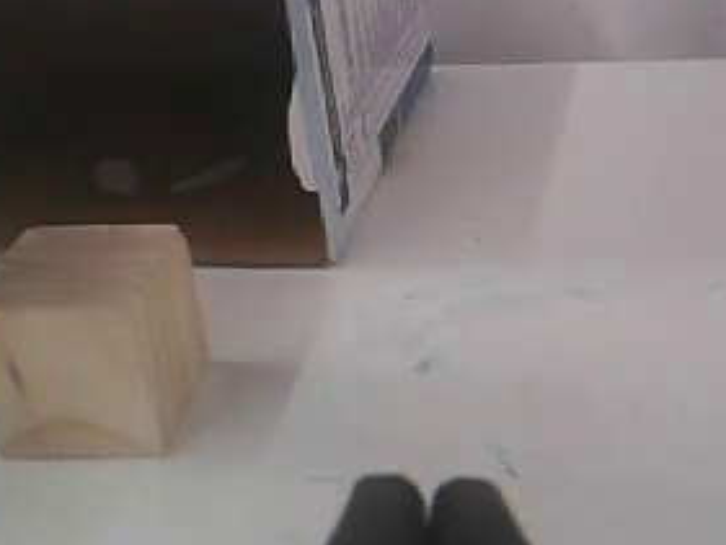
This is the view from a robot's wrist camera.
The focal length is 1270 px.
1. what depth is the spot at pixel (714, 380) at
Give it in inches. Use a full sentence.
The spot at pixel (714, 380) sits 17.5 inches from the camera.
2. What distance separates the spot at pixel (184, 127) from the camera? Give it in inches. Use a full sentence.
Relative to the camera, the spot at pixel (184, 127) sits at a depth of 21.2 inches.
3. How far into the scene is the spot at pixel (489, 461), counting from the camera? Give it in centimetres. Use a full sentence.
Relative to the camera, the spot at pixel (489, 461) sits at a depth of 42.1 centimetres.
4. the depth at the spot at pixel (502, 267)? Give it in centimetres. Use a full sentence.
The spot at pixel (502, 267) is at a depth of 53.4 centimetres.
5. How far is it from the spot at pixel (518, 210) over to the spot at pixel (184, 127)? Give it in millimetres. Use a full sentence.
The straight-line distance between the spot at pixel (518, 210) and the spot at pixel (184, 127) is 154 millimetres.
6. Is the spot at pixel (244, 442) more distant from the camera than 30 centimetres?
Yes
